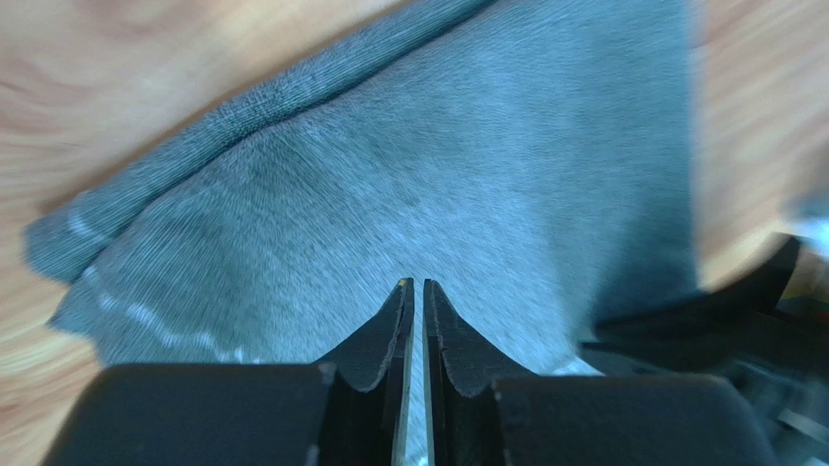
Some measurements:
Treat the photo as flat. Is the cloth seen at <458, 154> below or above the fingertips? Above.
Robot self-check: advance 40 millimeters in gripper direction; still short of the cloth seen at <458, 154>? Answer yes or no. Yes.
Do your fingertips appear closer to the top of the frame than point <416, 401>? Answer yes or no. Yes.
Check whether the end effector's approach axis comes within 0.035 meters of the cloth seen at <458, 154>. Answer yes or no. Yes.
